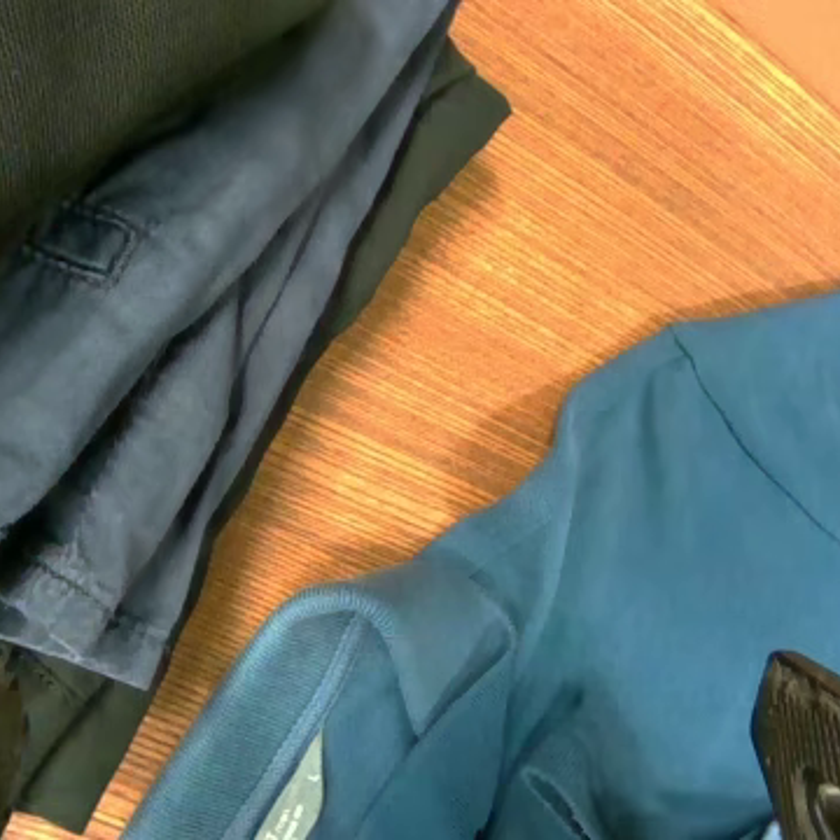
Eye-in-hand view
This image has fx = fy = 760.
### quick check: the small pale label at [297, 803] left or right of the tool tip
Left

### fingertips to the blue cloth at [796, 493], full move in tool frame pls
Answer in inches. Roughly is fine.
7 inches to the right, 4 inches down and 8 inches forward

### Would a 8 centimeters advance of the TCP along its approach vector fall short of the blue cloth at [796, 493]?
Yes

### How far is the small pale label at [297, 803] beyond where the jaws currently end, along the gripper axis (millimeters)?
Approx. 86 millimeters

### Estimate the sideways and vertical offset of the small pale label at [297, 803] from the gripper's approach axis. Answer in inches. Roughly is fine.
1 inch to the left; 5 inches down

